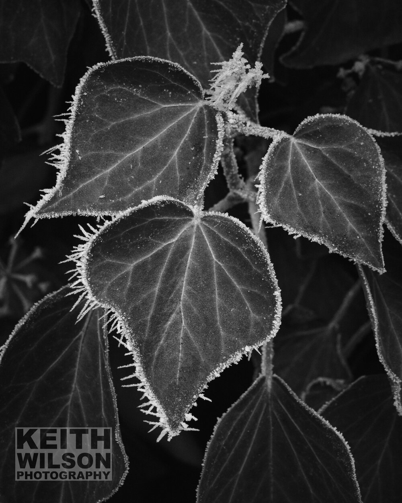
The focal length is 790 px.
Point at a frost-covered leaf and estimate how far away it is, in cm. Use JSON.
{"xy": [182, 297], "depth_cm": 19.1}
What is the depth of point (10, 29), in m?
0.248
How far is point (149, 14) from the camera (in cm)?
21.7
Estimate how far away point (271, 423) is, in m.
0.229
